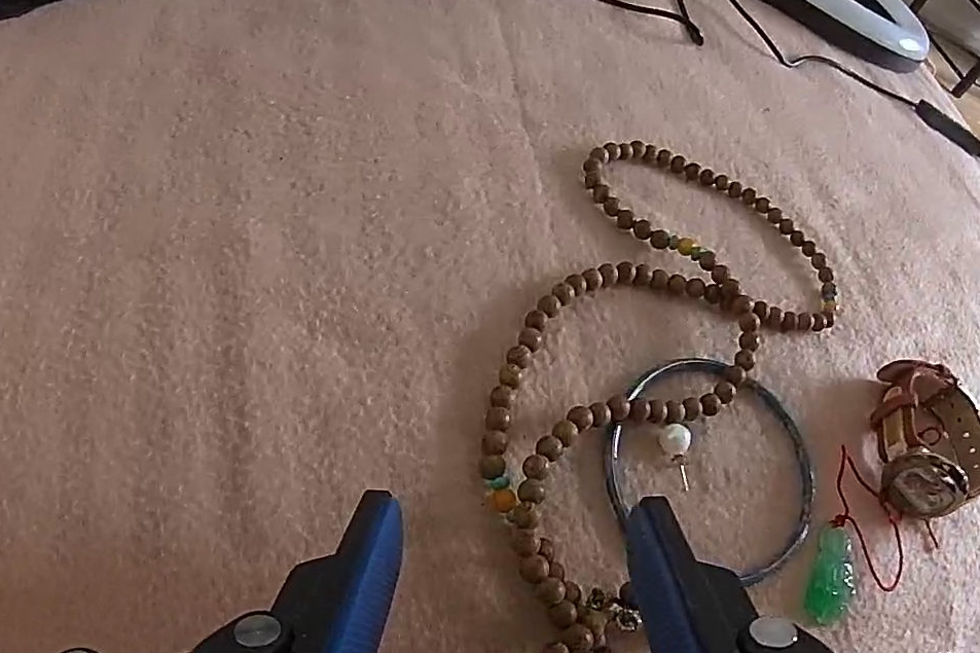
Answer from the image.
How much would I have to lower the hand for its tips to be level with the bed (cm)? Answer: Approx. 2.1 centimeters
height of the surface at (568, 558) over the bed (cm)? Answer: Approx. 0.0 centimeters
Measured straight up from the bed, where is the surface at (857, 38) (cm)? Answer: Approx. 1.6 centimeters
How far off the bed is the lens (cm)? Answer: Approx. 14.7 centimeters
